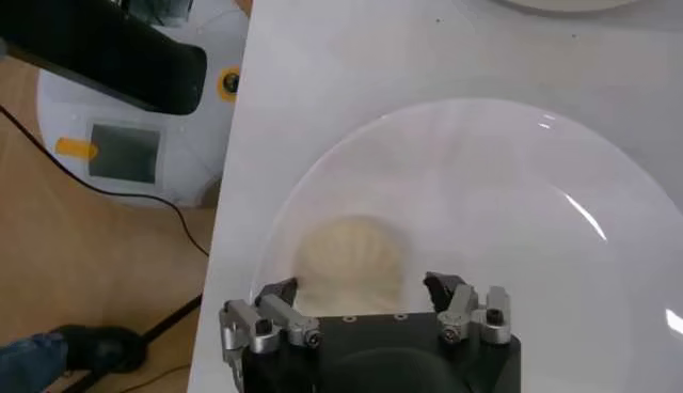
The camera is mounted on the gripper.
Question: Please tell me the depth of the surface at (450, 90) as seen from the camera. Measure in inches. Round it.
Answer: 11

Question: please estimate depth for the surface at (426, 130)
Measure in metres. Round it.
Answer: 0.26

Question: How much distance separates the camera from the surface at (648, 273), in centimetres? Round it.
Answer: 25

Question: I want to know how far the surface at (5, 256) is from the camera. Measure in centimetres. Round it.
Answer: 104

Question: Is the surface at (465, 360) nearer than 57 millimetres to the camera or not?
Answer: No

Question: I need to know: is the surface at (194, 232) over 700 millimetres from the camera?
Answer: Yes

